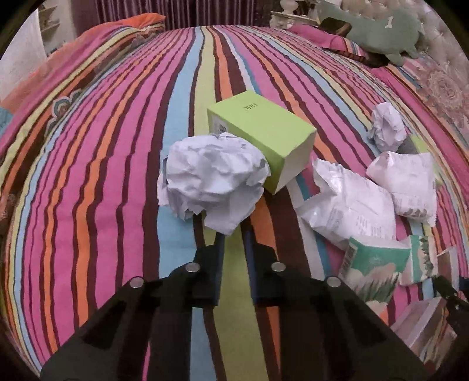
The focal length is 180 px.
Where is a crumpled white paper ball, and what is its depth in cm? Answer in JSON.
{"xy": [212, 179], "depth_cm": 9.9}
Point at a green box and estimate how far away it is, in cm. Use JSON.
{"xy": [264, 138], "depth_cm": 12.6}
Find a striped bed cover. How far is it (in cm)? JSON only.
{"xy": [117, 146], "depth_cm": 18.2}
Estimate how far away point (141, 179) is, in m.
0.160
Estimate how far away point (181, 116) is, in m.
0.210
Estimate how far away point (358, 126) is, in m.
0.224
